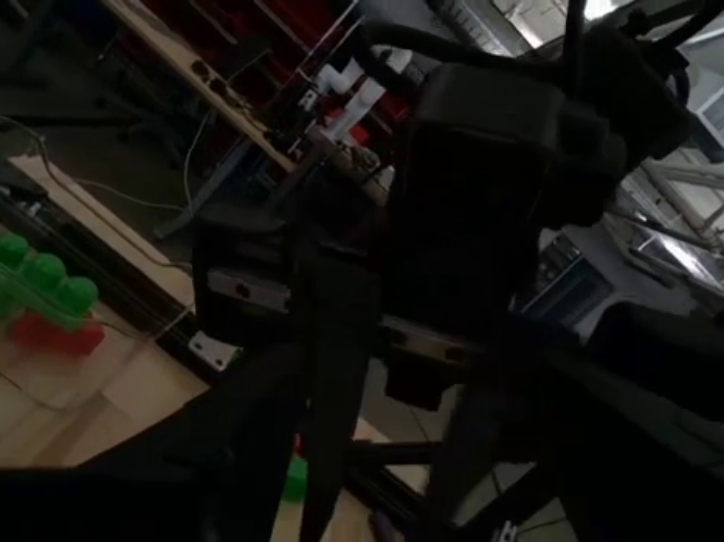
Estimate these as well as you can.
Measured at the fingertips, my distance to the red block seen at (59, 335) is 430 millimetres.
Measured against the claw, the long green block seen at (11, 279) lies left.
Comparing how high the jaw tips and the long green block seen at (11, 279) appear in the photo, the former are lower.
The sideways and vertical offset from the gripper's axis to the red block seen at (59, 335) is 282 millimetres to the left and 135 millimetres down.
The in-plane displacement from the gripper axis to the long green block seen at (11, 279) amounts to 311 millimetres to the left and 83 millimetres down.
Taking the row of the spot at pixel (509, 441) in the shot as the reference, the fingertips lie above it.
